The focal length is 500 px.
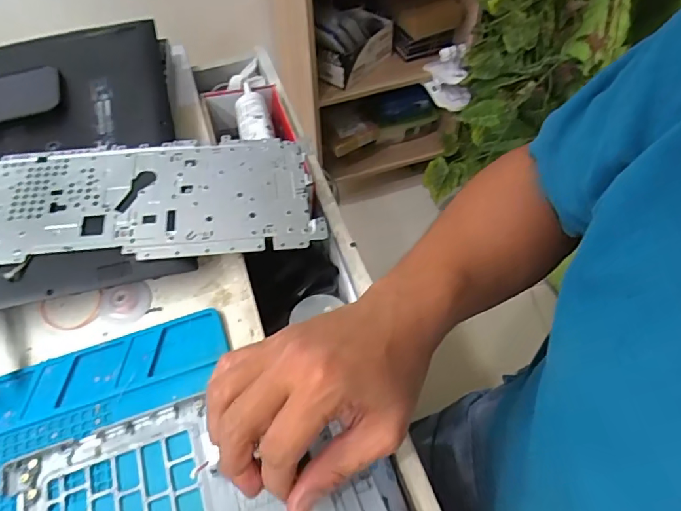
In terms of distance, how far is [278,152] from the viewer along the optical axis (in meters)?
0.478

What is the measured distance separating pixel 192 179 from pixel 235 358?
211 millimetres

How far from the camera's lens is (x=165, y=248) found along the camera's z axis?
411mm

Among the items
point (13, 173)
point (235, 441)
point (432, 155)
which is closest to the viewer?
point (235, 441)

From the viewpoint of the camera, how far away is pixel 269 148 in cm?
48.1

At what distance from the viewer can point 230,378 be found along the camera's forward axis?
285mm

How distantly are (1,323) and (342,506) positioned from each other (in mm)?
315

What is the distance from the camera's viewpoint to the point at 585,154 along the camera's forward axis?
34.6 cm

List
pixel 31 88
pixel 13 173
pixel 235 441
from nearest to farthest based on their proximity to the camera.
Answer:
pixel 235 441 < pixel 13 173 < pixel 31 88

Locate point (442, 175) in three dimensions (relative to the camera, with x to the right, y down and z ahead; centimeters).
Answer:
(25.9, -20.5, 132.2)

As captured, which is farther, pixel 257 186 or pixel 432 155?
pixel 432 155

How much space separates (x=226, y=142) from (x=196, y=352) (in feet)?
0.687

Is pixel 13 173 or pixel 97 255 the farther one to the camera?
pixel 13 173

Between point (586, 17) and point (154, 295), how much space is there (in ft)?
2.951

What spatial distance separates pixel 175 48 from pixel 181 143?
0.258m

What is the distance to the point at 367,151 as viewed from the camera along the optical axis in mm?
1415

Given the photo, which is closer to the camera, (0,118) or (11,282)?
(11,282)

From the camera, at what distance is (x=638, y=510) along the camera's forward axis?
0.845 ft

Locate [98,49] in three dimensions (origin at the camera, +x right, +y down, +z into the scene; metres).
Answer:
(-0.272, -0.232, 0.548)

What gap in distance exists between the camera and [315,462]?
0.284m

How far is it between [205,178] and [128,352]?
0.548 ft

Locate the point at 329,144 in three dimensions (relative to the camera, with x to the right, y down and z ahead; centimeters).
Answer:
(-3.2, -29.0, 132.2)

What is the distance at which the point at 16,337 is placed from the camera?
1.328 ft
